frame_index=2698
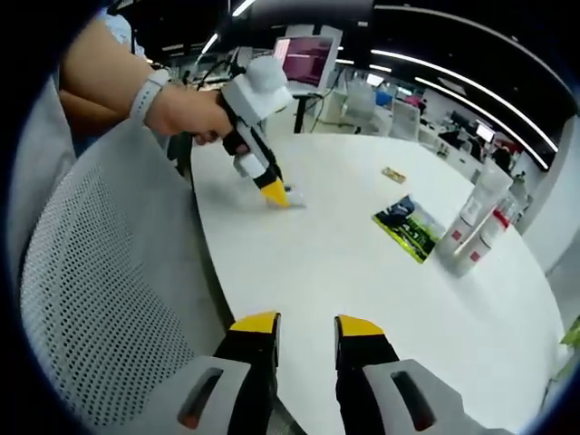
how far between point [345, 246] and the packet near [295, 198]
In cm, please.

10.3

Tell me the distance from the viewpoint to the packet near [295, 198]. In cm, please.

28.8

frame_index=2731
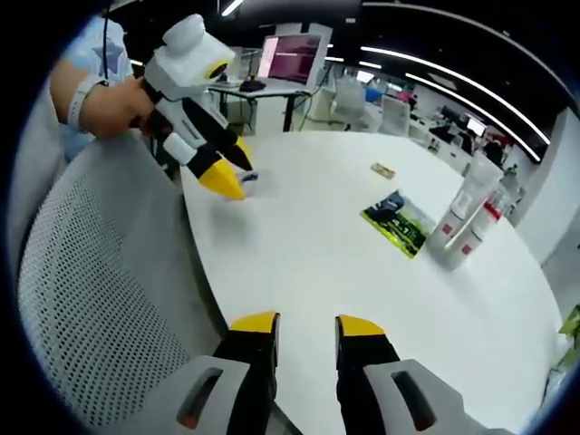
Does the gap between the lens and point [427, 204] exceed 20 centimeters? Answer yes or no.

Yes.

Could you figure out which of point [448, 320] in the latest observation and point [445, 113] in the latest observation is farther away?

point [445, 113] in the latest observation

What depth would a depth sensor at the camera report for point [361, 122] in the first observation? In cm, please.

229.2

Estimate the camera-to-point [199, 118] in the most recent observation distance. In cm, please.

16.9

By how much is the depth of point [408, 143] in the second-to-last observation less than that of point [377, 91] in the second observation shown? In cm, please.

132.7

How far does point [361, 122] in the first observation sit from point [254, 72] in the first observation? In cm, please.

264.8

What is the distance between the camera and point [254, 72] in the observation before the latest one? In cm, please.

14.6

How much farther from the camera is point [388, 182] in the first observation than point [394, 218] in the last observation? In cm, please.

10.7

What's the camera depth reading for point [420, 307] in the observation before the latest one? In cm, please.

19.9

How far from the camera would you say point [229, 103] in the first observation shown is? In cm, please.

16.8

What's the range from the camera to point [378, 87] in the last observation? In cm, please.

391.8

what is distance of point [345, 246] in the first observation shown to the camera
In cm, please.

25.4

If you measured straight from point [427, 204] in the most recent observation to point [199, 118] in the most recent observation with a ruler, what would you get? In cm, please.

48.3

